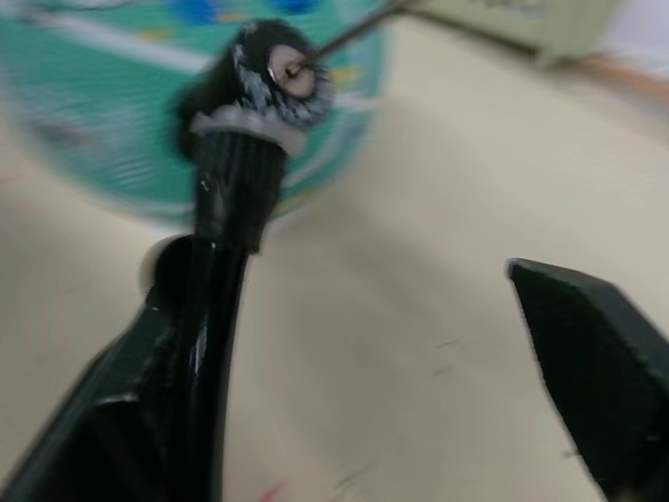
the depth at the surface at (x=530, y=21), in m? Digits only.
0.377
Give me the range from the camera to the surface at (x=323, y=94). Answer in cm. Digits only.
8.6
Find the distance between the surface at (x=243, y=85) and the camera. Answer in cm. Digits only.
7.6
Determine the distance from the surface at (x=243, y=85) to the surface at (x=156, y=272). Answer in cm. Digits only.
3.9
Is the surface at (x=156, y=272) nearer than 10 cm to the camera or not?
Yes.
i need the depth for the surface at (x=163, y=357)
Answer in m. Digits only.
0.067
